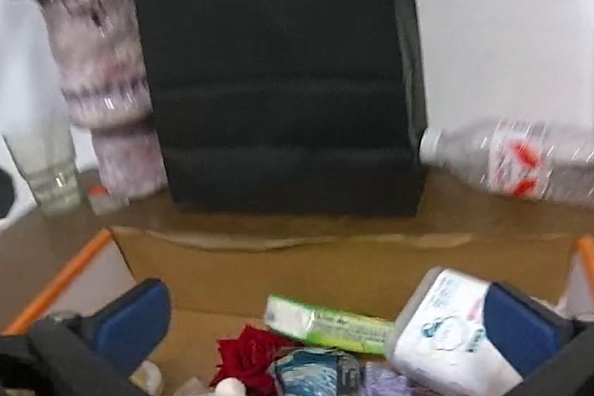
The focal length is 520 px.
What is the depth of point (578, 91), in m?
0.49
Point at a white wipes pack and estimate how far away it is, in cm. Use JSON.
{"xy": [438, 330], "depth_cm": 26.8}
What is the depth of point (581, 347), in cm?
7.8
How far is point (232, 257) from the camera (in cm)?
35.2
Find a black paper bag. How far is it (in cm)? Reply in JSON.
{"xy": [277, 35], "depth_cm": 44.2}
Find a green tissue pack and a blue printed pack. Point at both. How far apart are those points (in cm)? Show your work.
Green tissue pack: pixel (327, 323), depth ≈ 27.7 cm
Blue printed pack: pixel (317, 387), depth ≈ 23.7 cm
Gap across the image ≈ 2.2 cm
Depth gap = 27.7 - 23.7 = 4.0 cm
Distance = √(gap across the image² + depth gap²) = √(2.2² + 4.0²) = 4.6 cm
